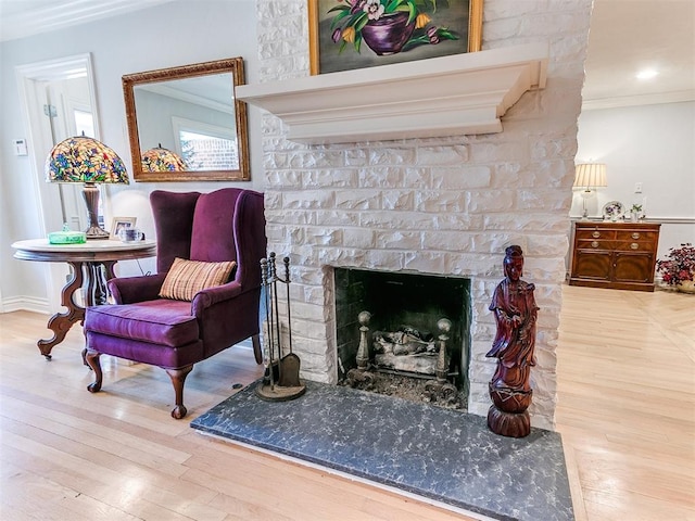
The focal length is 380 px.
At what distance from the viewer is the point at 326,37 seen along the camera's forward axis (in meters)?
1.73

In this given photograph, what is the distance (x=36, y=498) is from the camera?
1.35 metres

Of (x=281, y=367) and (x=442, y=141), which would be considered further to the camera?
(x=281, y=367)

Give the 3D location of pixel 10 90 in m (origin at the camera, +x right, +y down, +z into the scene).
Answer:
(-2.87, -1.45, 3.24)

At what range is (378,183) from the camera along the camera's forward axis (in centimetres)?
175

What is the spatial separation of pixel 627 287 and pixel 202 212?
4.66 m

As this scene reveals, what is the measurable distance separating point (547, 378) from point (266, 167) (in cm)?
164

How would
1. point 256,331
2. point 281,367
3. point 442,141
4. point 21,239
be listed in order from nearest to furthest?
point 442,141 < point 281,367 < point 256,331 < point 21,239

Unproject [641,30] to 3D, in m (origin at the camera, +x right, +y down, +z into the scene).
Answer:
(2.15, -1.68, 2.78)

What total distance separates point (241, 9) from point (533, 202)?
2054 mm

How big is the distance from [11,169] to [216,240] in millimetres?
2512

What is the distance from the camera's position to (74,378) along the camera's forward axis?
2279 millimetres

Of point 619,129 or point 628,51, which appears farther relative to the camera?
point 619,129

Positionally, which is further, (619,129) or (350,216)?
(619,129)

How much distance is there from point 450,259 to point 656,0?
2.26 m

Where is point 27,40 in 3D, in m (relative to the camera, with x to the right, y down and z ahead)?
(-2.59, -1.78, 3.08)

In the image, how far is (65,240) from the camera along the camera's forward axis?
2395 millimetres

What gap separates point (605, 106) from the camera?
4578 millimetres

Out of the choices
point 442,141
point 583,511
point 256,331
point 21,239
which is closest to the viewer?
point 583,511

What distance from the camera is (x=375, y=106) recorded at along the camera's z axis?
152 cm

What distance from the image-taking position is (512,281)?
4.79ft

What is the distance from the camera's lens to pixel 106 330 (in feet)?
6.34

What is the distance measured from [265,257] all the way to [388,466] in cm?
132
